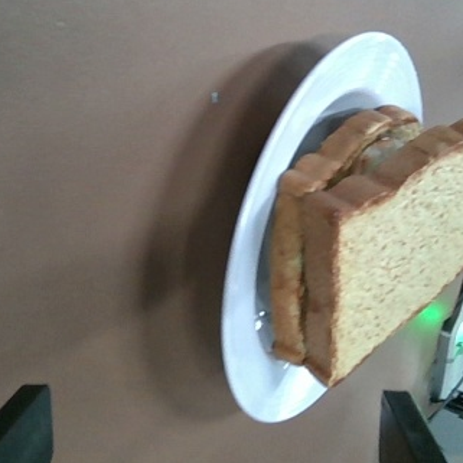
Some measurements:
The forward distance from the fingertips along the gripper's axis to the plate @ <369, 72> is 135 millimeters.
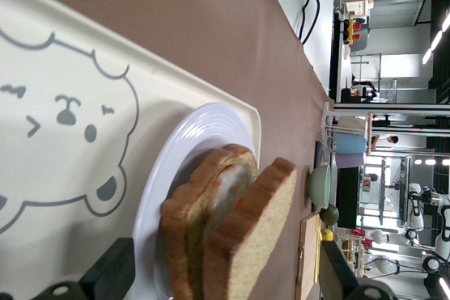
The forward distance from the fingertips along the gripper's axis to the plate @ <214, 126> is 116 millimeters.
